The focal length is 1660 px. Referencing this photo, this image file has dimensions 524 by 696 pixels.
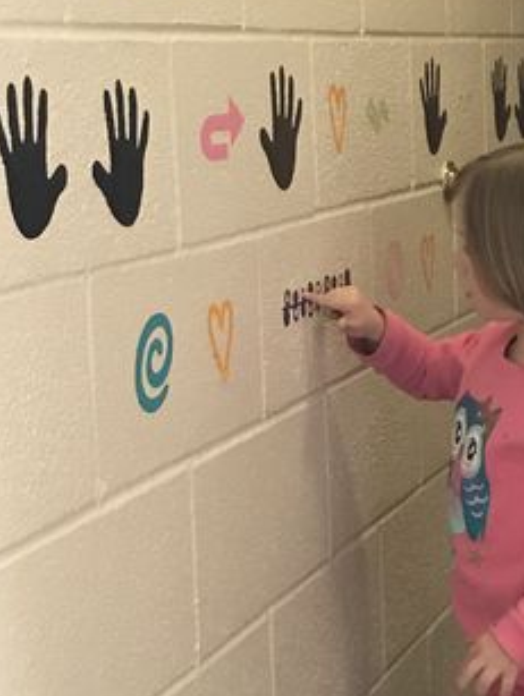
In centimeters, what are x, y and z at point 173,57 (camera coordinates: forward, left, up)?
(168, 9, 29)

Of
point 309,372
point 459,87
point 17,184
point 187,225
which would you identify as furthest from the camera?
point 459,87

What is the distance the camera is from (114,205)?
5.20 feet

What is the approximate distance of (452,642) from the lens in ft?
8.66

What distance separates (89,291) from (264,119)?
0.43 metres

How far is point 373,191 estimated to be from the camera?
2224 millimetres

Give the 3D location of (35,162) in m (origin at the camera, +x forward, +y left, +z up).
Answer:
(1.46, 0.20, 0.16)

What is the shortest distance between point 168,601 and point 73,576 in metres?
0.19

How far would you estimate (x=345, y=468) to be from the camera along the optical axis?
2.18 metres

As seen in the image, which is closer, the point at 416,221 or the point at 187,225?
the point at 187,225

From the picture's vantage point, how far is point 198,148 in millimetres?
1738

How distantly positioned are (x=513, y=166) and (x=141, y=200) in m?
0.55

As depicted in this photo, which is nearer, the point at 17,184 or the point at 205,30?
the point at 17,184

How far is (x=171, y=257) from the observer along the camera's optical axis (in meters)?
1.69

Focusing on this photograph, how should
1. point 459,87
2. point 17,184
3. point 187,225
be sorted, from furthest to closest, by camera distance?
point 459,87 > point 187,225 > point 17,184

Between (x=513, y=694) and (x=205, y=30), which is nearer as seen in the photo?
(x=205, y=30)

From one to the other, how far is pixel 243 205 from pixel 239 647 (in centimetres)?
49

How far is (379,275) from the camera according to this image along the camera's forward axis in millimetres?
2263

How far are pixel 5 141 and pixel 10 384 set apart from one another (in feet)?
0.67

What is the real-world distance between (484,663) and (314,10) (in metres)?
0.80

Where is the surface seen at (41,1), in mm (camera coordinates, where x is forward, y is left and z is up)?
(1457, 190, 301)

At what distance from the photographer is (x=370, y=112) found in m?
2.20

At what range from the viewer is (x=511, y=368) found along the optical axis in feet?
6.65
